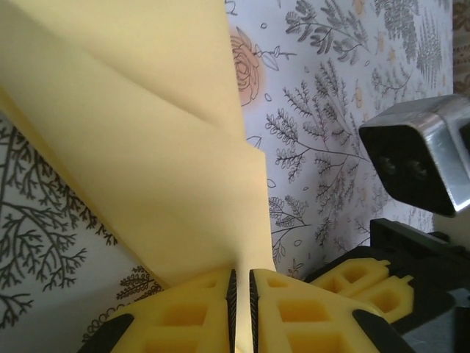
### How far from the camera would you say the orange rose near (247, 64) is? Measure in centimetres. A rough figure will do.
11 centimetres.

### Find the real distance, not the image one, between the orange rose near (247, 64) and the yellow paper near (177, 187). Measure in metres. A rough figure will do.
0.06 metres.

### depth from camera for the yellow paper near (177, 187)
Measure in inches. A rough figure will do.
3 inches.

